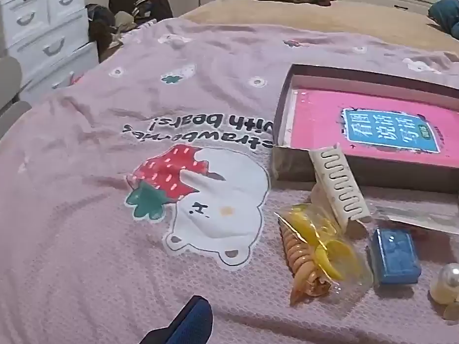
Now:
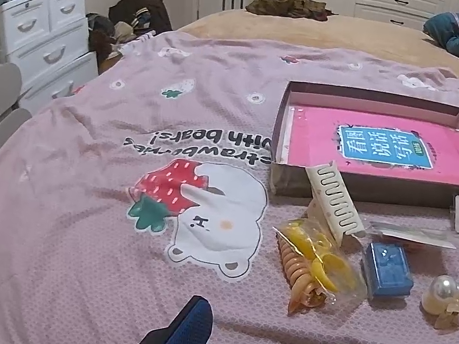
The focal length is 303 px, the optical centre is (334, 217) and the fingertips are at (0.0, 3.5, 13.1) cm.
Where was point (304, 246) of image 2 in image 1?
[307, 232]
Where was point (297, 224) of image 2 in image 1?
[300, 210]
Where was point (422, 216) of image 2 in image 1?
[430, 201]
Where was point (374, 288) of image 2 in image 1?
[381, 276]
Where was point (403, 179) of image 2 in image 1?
[410, 163]
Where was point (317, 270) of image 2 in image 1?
[321, 257]
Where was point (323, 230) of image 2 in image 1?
[327, 216]
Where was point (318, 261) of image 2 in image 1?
[322, 248]
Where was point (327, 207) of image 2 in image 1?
[331, 191]
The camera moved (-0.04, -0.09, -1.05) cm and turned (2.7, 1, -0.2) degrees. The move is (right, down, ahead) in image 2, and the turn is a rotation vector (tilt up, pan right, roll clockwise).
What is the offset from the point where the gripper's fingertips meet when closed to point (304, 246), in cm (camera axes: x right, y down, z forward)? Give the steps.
Same point in image 1: (307, 232)
Lens distortion: small
With the camera's turn undone = (307, 232) rotated by (-2.7, -1, 0.2) degrees = (301, 246)
Shift in x = 301 - 304 = -3 px, too small to triangulate
Depth by eye ≈ 22.8 cm
Right of the camera = (x - centre x) * depth / focal length = (304 - 334) * 22.8 / 303 = -2.3 cm
Down from the camera = (y - centre y) * depth / focal length = (246 - 217) * 22.8 / 303 = 2.2 cm
Offset = (right, down, depth) - fingertips = (-2.3, 2.2, 22.8) - (0.0, 3.5, 13.1) = (-2.3, -1.3, 9.7) cm
If I closed now, would that point be between the fingertips? no
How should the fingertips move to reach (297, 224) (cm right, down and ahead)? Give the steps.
Same point in image 1: (300, 210)
Lens distortion: small
With the camera's turn undone = (300, 210) rotated by (-2.7, -1, 0.2) degrees = (295, 224)
Shift in x = 295 - 297 = -2 px, too small to triangulate
Depth by eye ≈ 24.0 cm
Right of the camera = (x - centre x) * depth / focal length = (297 - 334) * 24.0 / 303 = -2.9 cm
Down from the camera = (y - centre y) * depth / focal length = (224 - 217) * 24.0 / 303 = 0.6 cm
Offset = (right, down, depth) - fingertips = (-2.9, 0.6, 24.0) - (0.0, 3.5, 13.1) = (-2.9, -2.9, 10.9) cm
If I closed now, would that point be between the fingertips? no
